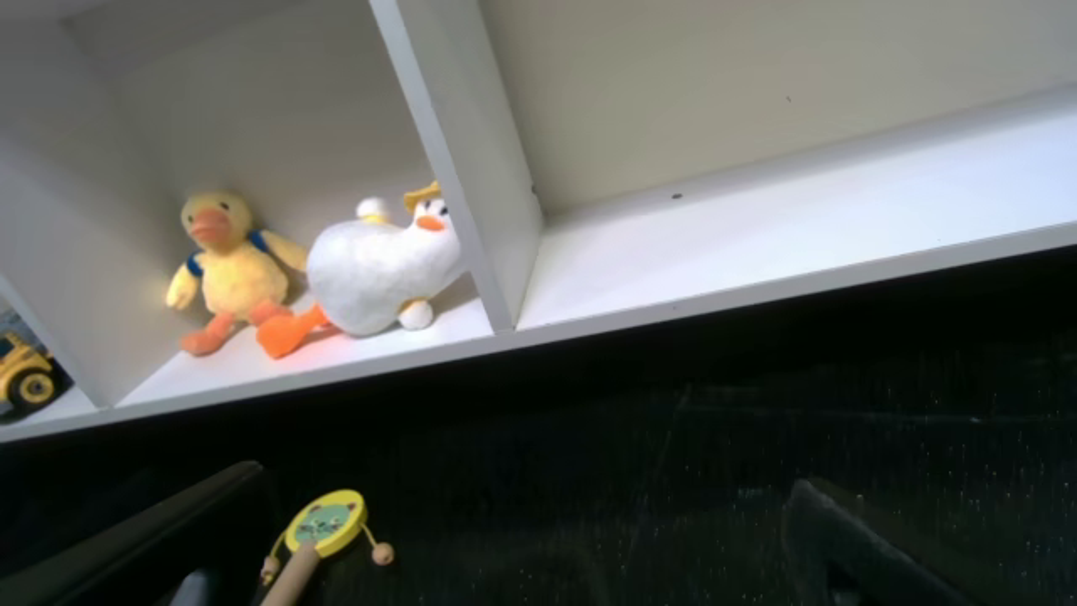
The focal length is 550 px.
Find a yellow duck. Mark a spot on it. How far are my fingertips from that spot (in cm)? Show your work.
Where the fingertips would meet: at (537, 477), depth ≈ 9.9 cm
Yellow duck: at (233, 266), depth ≈ 44.5 cm
Ahead = object depth - fingertip depth = 44.5 - 9.9 = 34.6 cm
Right of the fingertips ≈ -24.6 cm
Down from the fingertips ≈ -6.4 cm
Straight-line distance = sqrt(ahead^2 + right^2 + down^2) = sqrt(34.6^2 + (-24.6)^2 + (-6.4)^2) = 42.9 cm
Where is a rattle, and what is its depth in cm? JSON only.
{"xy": [323, 529], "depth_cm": 32.9}
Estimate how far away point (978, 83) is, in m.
0.415
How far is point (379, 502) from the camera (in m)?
0.357
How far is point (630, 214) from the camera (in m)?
0.437
